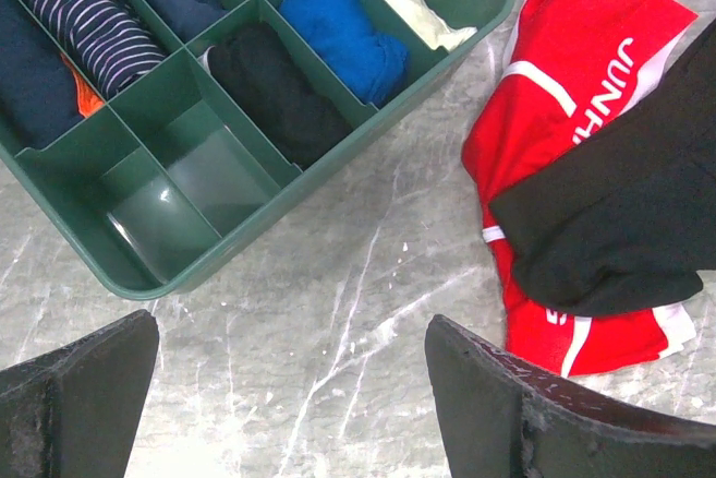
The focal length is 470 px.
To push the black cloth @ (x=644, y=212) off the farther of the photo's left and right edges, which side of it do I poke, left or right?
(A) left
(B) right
(B)

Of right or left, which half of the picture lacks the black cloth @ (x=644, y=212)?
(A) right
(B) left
(B)

